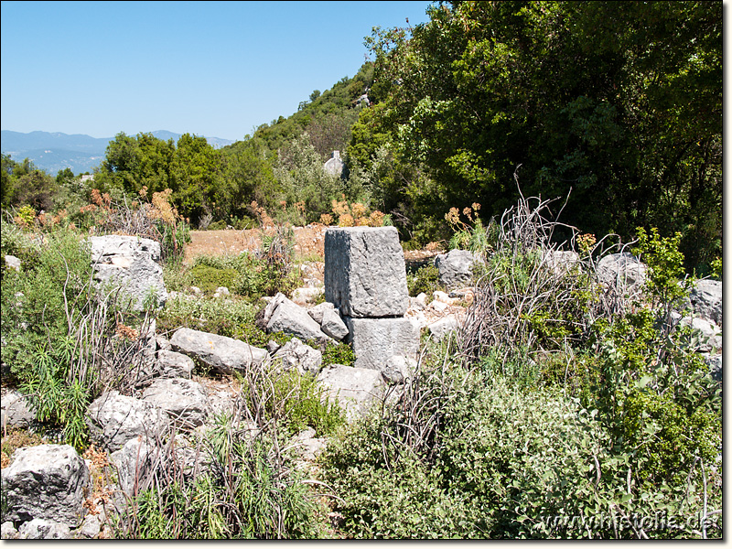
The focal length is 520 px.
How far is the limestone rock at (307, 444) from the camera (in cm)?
392.0
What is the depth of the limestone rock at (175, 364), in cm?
482.0
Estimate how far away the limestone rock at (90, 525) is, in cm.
307.0
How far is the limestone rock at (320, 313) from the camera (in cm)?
589.5
